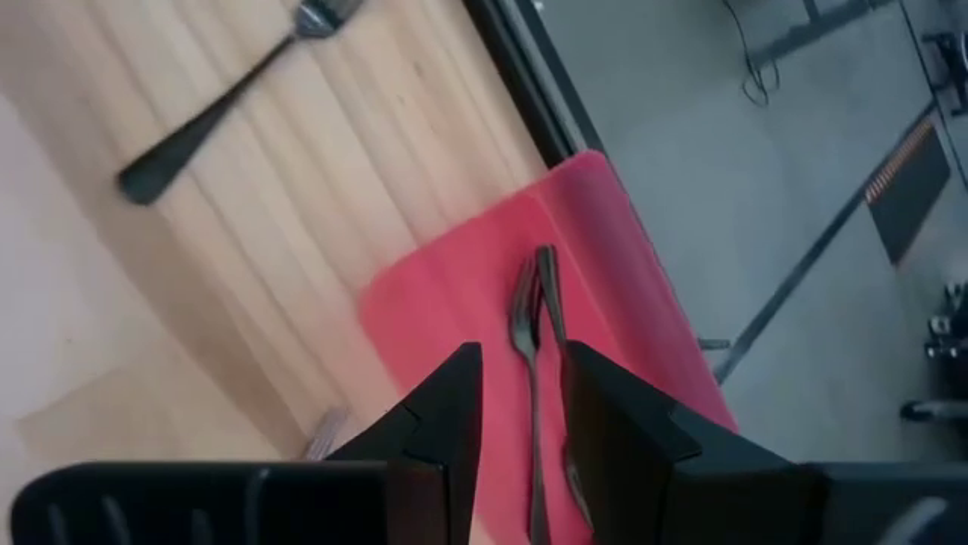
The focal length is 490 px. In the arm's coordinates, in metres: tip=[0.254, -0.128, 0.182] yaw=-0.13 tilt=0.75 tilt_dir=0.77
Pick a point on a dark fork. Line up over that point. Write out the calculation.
Dark fork: at (162, 153)
Where the gripper would land: (324, 370)
Offset right in the picture ≈ -0.089 m
Offset up in the picture ≈ 0.106 m
Picture right, in the arm's axes = (cos(yaw), sin(yaw)) = (cos(-0.13), sin(-0.13)) = (0.992, -0.130)
Picture up, in the arm's axes = (-sin(yaw), cos(yaw)) = (0.130, 0.992)
Move = offset right * picture right + offset up * picture up = -0.089 * (0.992, -0.130) + 0.106 * (0.130, 0.992) = (-0.075, 0.117) m
New position = tip + move = (0.254, -0.128) + (-0.075, 0.117) = (0.179, -0.011) m
Length of the move = sqrt((-0.075)^2 + 0.117^2) = 0.139 m
Lined up before moving (within 0.02 m)? 0.139 >= 0.02, so no
